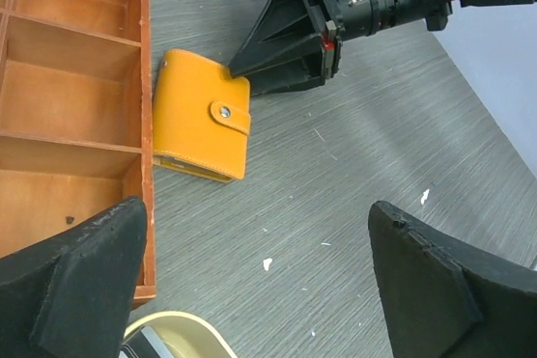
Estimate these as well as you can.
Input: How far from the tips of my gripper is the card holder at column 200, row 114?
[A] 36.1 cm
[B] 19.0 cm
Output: B
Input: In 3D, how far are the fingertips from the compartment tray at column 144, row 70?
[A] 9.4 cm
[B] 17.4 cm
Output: B
